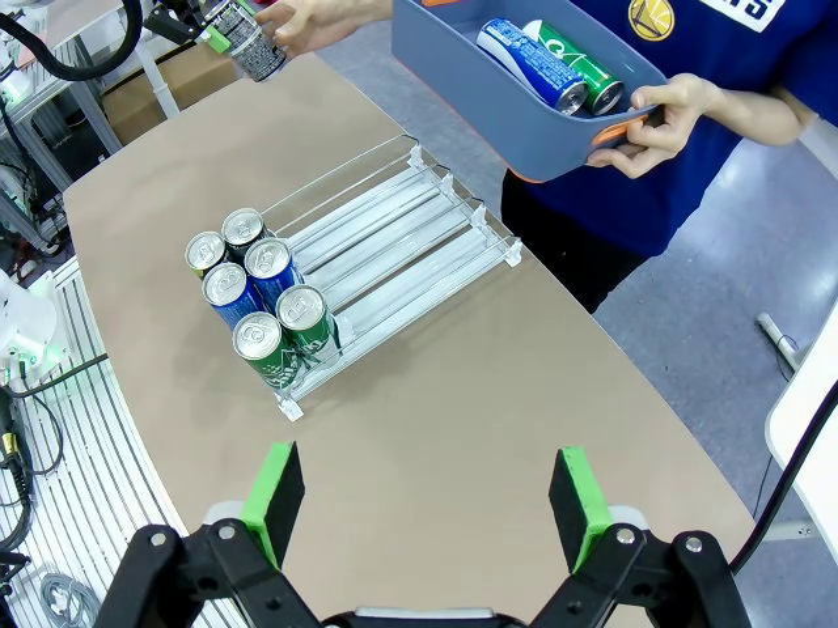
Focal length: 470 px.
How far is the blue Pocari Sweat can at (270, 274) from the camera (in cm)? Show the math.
True size ~ 4.7 cm
Edges: (254, 283), (292, 262)
Apparent size = sqrt((292 - 254)**2 + (283 - 262)**2) = 43 px
Distance from the camera = focal length * true size / apparent size = 470 * 4.7 / 43 = 51.4 cm
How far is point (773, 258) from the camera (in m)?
1.69
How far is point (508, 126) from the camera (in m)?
0.41
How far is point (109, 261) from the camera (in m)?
0.66
